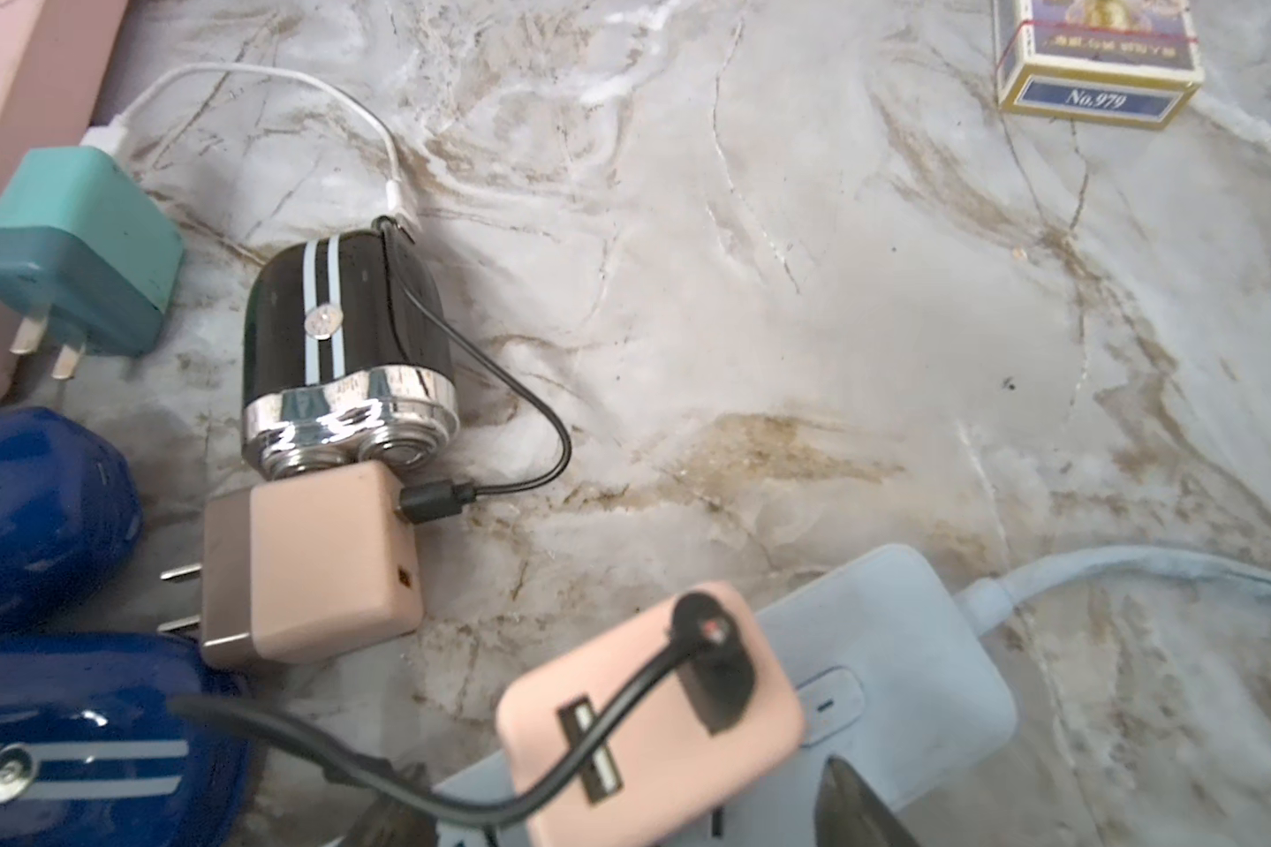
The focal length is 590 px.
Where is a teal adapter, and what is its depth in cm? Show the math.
Position in the image: (77, 246)
Edge pixels: (28, 352), (132, 179)
Apparent size = √((132 − 28)² + (352 − 179)²) = 202 px
True size ≈ 5.8 cm
Depth = focal length × true size ÷ apparent size = 590 × 5.8 ÷ 202 = 16.9 cm
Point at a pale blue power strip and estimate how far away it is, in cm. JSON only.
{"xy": [889, 666], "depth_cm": 12.6}
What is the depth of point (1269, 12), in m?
0.240
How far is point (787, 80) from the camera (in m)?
0.233
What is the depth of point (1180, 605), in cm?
15.7
